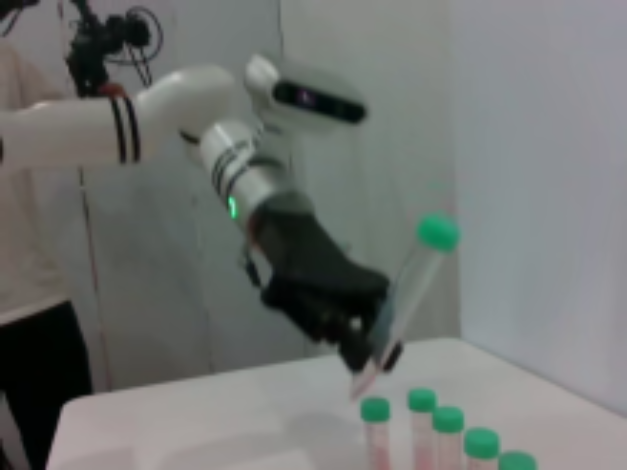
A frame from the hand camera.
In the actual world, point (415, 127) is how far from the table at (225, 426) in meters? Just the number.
0.86
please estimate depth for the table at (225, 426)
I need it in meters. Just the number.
0.70
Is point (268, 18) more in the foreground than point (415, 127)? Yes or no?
No.
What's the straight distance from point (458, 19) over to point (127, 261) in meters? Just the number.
1.59
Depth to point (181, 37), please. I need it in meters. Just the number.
2.07
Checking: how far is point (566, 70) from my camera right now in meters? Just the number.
0.70
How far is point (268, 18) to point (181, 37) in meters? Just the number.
0.31
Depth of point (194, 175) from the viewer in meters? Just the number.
2.15
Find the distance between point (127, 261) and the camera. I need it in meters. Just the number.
2.14
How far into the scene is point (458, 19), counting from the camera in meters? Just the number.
0.89
